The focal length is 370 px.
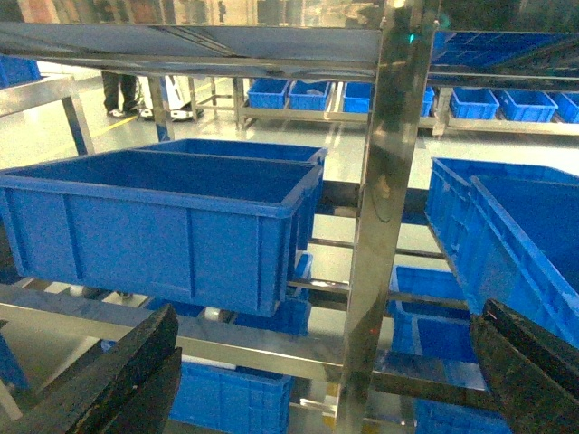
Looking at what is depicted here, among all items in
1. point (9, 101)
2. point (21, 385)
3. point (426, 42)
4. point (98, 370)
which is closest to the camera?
point (98, 370)

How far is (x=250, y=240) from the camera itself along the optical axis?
481 millimetres

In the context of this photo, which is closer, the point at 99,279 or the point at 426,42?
the point at 426,42

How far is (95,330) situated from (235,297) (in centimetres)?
21.0

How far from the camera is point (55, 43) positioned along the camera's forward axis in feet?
1.61

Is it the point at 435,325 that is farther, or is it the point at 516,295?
the point at 435,325

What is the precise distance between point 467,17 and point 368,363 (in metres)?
0.36

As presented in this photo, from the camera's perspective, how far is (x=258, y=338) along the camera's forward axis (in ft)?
1.65

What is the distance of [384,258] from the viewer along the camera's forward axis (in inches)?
14.12

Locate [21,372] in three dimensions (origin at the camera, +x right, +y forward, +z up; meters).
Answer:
(-0.543, 0.715, -0.285)

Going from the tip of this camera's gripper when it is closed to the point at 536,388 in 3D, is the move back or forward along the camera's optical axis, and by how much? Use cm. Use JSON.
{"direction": "back", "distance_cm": 2.1}

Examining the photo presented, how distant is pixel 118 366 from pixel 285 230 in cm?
40.9

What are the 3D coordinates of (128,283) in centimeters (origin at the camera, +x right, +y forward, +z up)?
(-25.7, 55.0, -8.5)

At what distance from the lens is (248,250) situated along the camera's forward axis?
48.7 centimetres

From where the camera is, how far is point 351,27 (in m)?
0.27

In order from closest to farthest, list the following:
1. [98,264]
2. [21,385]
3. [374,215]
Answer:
[374,215] < [98,264] < [21,385]

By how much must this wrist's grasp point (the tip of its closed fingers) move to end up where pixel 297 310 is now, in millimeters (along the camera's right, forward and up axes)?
(-11, 877, -201)

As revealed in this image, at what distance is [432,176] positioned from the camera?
1.03 m

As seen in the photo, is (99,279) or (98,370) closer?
(98,370)

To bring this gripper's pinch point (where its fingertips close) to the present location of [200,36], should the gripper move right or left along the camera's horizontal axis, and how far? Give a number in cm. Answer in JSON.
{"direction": "left", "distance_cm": 10.6}

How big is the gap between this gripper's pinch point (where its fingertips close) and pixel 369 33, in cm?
26.1

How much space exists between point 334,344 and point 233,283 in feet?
0.53

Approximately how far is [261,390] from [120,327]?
330 millimetres

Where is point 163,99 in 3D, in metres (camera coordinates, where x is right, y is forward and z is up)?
(-0.406, 1.096, 0.384)

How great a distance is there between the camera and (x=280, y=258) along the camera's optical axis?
492mm

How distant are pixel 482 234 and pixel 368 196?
32.6cm

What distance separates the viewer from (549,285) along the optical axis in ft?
1.14
